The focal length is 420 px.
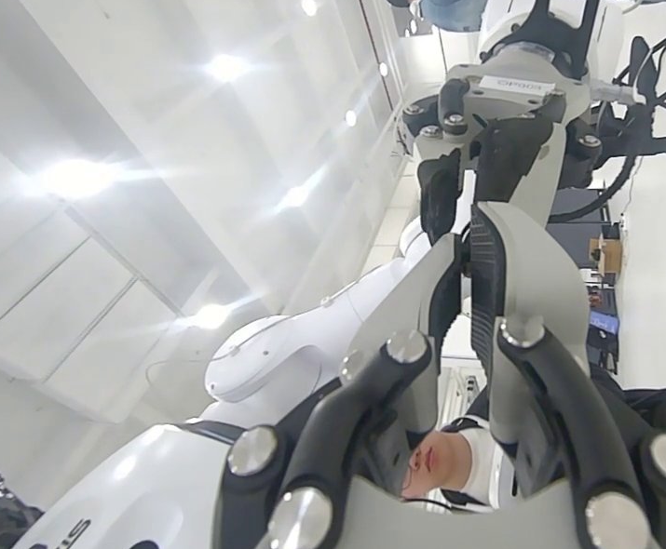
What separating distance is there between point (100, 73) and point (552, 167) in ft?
12.820

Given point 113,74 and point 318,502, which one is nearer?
point 318,502

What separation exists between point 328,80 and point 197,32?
1654 millimetres

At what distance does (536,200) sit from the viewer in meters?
0.142

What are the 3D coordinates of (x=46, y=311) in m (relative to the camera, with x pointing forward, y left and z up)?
(3.381, 1.695, -0.192)

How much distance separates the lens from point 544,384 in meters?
0.070

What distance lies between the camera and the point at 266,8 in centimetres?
436.9

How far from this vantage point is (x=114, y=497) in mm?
432

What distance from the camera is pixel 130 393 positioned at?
3.794 m

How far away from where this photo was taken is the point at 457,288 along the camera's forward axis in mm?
112

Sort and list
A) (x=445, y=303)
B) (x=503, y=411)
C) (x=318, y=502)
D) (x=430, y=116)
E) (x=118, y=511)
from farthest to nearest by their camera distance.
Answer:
(x=118, y=511)
(x=430, y=116)
(x=445, y=303)
(x=503, y=411)
(x=318, y=502)

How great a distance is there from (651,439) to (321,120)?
5306mm

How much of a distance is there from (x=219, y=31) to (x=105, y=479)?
4.368m

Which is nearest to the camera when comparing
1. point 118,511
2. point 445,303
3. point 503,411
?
point 503,411

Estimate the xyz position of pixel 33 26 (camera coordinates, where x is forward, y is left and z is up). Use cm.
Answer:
(314.0, 175.8, 157.9)

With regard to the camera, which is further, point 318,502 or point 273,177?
point 273,177

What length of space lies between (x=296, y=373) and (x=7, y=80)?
11.239 ft

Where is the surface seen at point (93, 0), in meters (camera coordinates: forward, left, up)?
(3.338, 1.561, 1.924)

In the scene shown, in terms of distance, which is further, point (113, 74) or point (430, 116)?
point (113, 74)

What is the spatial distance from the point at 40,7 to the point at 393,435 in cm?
392.7

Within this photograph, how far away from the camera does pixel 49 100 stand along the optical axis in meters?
3.309

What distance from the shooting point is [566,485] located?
2.30 inches

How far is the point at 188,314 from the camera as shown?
407.5 centimetres
